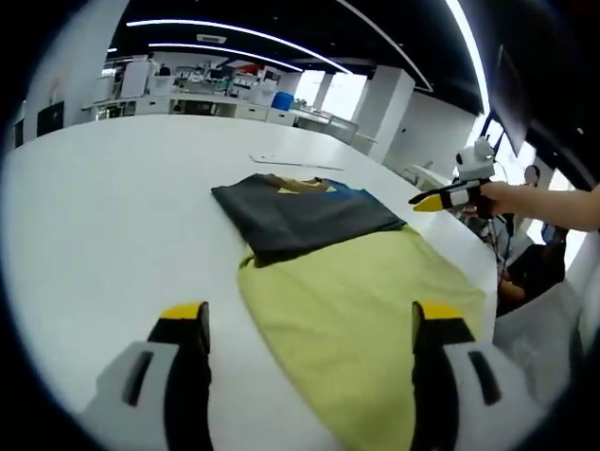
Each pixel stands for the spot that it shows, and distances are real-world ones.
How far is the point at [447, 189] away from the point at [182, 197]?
0.403 metres
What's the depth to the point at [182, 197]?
0.247 metres
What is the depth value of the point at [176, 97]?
1.509 metres
